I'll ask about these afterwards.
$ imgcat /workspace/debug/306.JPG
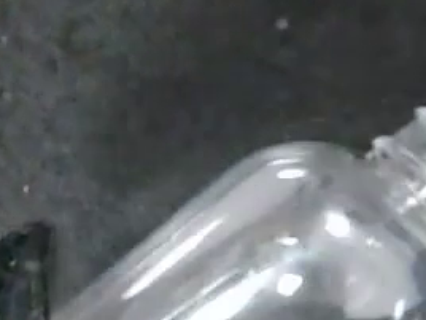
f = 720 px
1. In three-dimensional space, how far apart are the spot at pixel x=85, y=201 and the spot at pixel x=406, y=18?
approx 6.2 cm
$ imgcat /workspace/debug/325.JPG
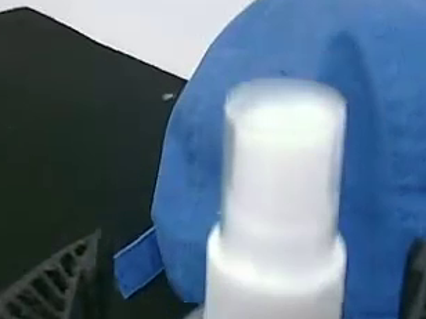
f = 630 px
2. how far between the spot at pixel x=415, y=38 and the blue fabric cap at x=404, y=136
~3.5 cm
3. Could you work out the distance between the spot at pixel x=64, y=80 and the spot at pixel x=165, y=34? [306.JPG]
Approximately 1.8 cm.
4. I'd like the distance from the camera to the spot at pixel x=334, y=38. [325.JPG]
Roughly 22.7 cm from the viewpoint.
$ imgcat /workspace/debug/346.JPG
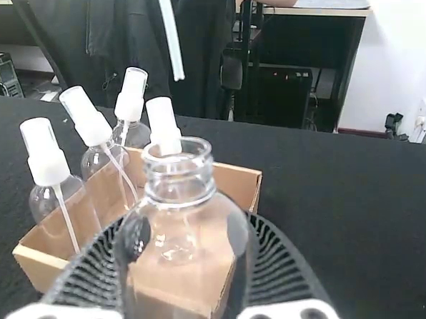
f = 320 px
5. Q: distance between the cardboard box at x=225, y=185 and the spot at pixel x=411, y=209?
18.2 cm
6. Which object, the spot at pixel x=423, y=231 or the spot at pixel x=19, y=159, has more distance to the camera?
the spot at pixel x=19, y=159
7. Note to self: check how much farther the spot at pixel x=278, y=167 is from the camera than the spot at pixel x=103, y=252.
Something like 28.5 cm.
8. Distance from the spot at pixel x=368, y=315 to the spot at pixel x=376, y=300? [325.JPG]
I'd say 0.7 cm.
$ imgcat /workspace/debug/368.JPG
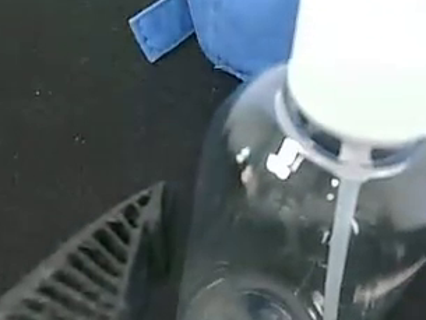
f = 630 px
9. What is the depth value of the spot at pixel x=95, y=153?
The spot at pixel x=95, y=153 sits about 19.6 cm away.
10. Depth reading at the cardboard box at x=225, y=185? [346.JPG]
The cardboard box at x=225, y=185 sits about 32.2 cm away.
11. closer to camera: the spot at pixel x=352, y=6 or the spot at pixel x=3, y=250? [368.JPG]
The closer one is the spot at pixel x=352, y=6.
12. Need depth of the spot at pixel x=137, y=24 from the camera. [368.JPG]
The camera is 21.6 cm from the spot at pixel x=137, y=24.
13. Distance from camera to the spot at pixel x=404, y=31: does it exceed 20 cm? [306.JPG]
No.
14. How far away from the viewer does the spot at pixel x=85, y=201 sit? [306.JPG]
13.0 cm or so.
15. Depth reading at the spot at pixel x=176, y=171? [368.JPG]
That's 19.5 cm.
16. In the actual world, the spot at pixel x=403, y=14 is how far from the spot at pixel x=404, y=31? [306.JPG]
approx 0.3 cm
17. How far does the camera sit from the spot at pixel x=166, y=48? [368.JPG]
I'd estimate 22.5 cm.
